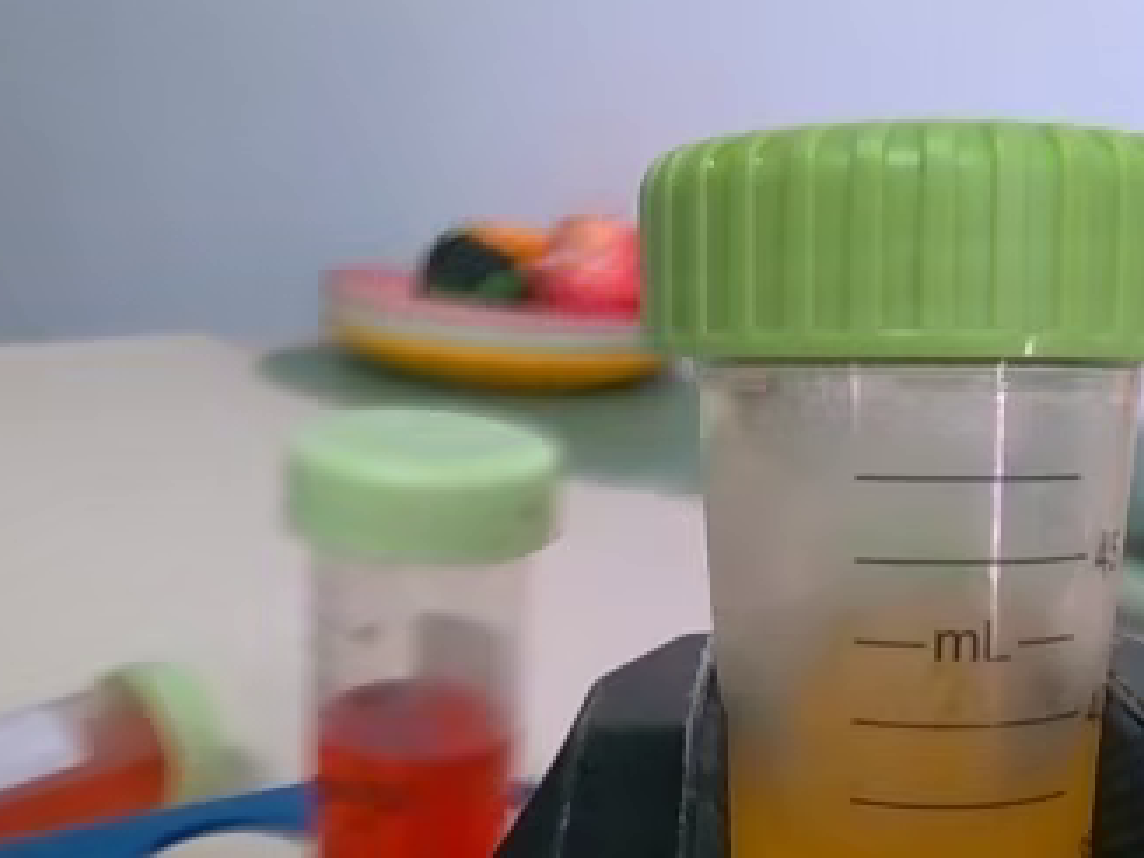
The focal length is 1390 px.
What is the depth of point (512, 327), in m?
0.719
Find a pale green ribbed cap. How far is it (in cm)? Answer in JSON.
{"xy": [872, 239], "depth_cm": 7.2}
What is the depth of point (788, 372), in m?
0.078
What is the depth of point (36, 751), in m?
0.277
